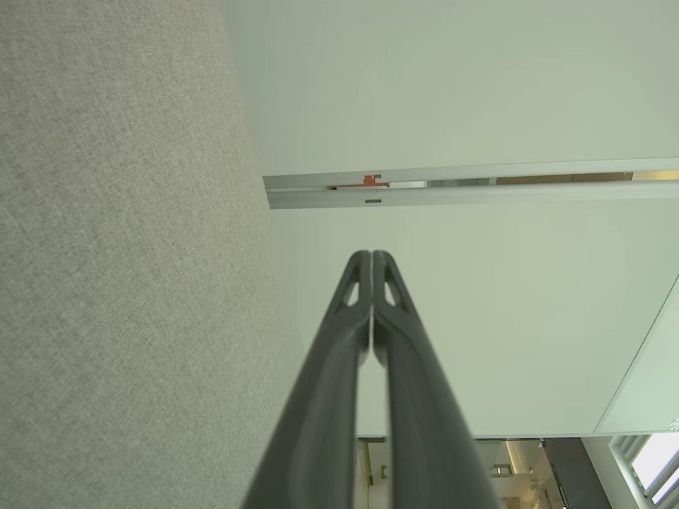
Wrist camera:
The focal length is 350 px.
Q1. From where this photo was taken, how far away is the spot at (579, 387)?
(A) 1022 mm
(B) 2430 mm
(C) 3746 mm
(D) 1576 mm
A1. (A)

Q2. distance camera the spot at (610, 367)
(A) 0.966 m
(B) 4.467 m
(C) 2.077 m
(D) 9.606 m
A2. (A)

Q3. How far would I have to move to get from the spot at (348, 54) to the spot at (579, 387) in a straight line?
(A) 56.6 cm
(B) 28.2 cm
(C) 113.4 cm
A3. (C)

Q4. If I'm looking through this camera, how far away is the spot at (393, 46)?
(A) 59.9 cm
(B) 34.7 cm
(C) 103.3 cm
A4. (A)

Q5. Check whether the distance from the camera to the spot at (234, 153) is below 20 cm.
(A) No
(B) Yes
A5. (A)

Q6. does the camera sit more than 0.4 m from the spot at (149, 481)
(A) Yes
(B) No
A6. (B)

